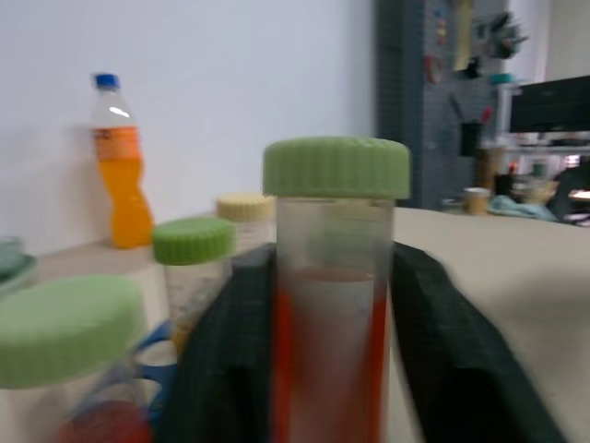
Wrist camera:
Of the surface at (180,278) and the green-capped red tube near (334,305), the lower depth value goes to the green-capped red tube near (334,305).
In the real scene, the green-capped red tube near (334,305) and the surface at (132,333) are separated by 0.07 meters, point to point.
Checking the surface at (132,333) against the surface at (364,349), the farther from the camera turns out to be the surface at (132,333).
